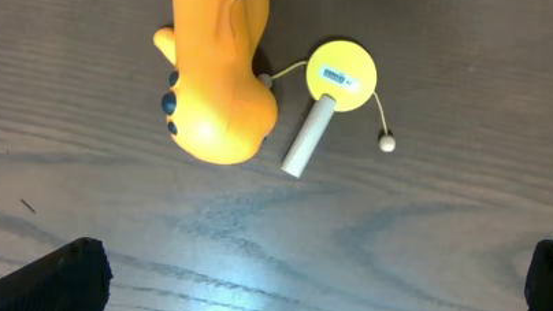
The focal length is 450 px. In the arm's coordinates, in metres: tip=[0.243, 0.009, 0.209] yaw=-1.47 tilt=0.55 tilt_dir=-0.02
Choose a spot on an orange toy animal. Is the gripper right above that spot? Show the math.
Orange toy animal: at (218, 103)
Going straight down, the gripper lands at: (285, 182)
Offset right in the picture ≈ -0.039 m
Offset up in the picture ≈ 0.049 m
Picture right, in the arm's axes = (cos(yaw), sin(yaw)) = (cos(-1.47), sin(-1.47)) = (0.101, -0.995)
Picture up, in the arm's axes = (-sin(yaw), cos(yaw)) = (0.995, 0.101)
Move = offset right × picture right + offset up × picture up = -0.039 × (0.101, -0.995) + 0.049 × (0.995, 0.101) = (0.045, 0.044) m
Goal = tip + move = (0.243, 0.009) + (0.045, 0.044) = (0.288, 0.053) m
Length of the move = √(0.045² + 0.044²) = 0.063 m
Lined up (within 0.02 m)? 0.063 ≥ 0.02, so no
